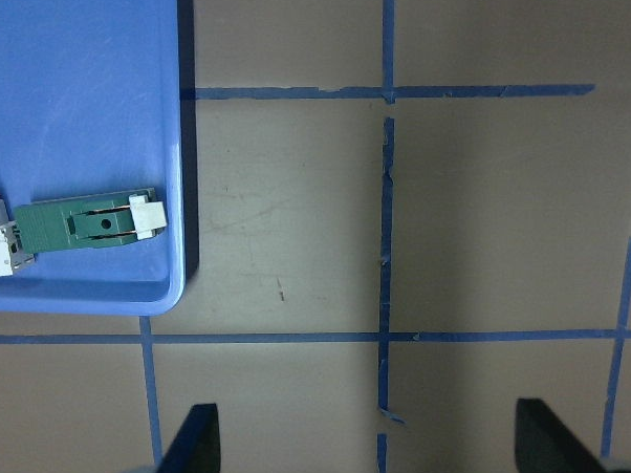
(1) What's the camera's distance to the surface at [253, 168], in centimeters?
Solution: approximately 44.7 cm
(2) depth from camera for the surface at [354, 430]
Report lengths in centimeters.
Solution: approximately 51.1 cm
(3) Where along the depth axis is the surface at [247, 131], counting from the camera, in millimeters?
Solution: approximately 439 mm
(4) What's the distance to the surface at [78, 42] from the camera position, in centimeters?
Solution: approximately 42.4 cm
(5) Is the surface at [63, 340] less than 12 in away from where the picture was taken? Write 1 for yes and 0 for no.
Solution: 0
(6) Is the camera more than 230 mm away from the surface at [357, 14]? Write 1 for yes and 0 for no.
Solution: 1
